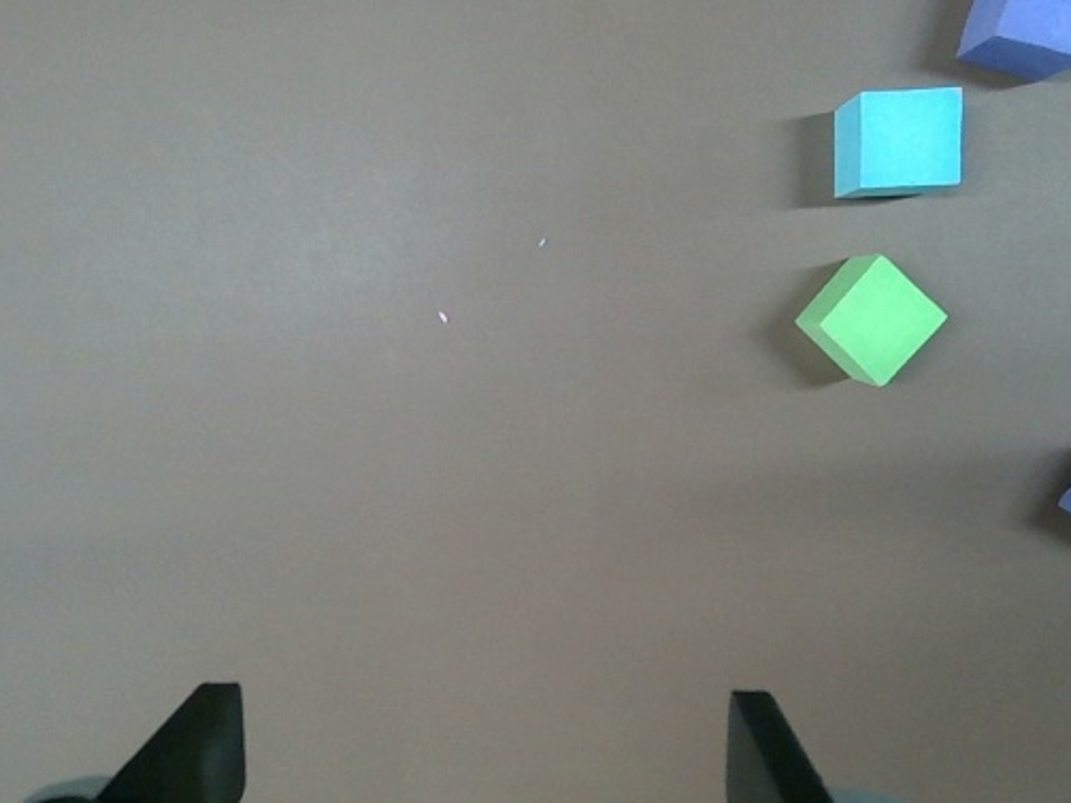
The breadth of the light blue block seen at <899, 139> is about 3.0in.
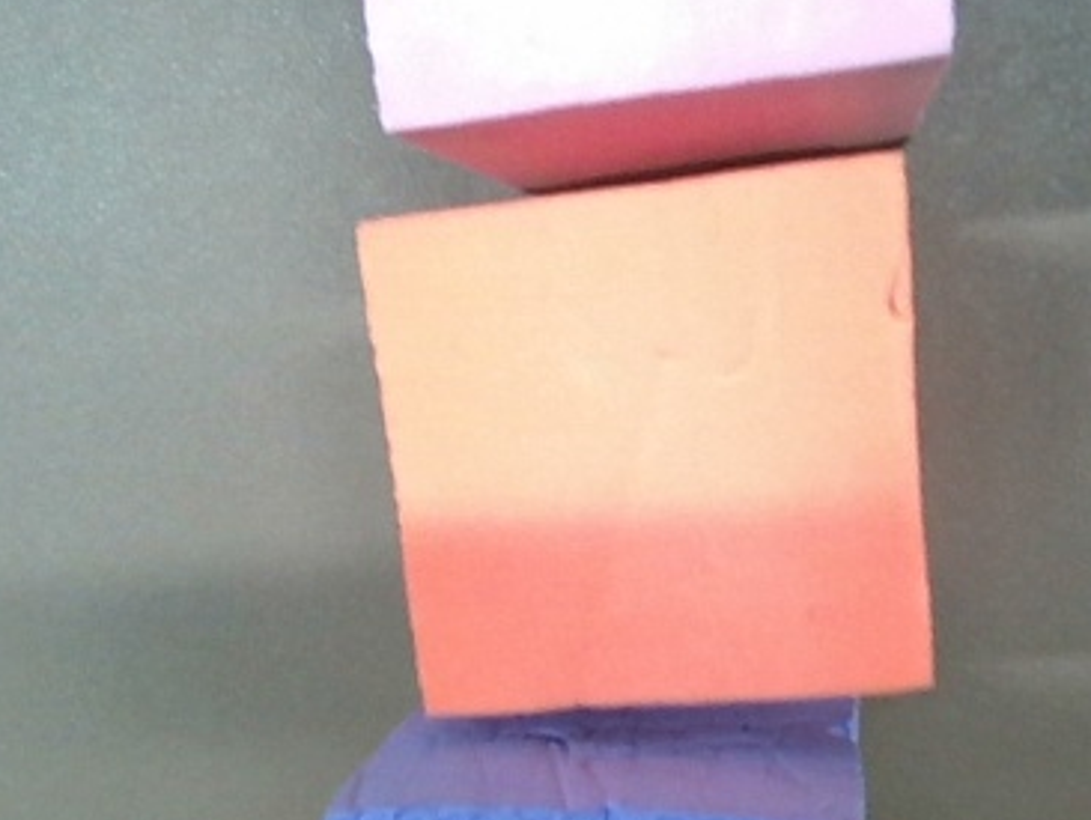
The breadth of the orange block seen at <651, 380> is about 2.3in.
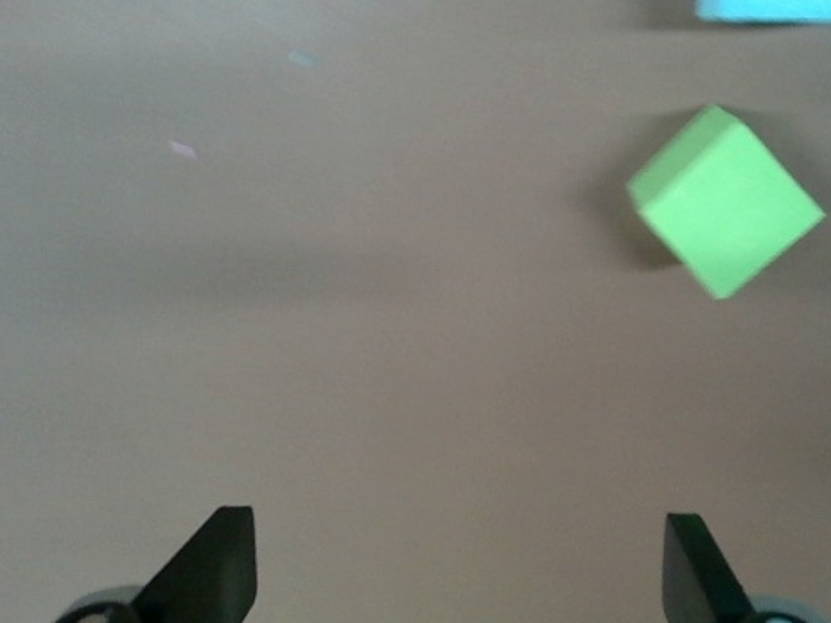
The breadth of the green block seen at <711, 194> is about 2.4in.
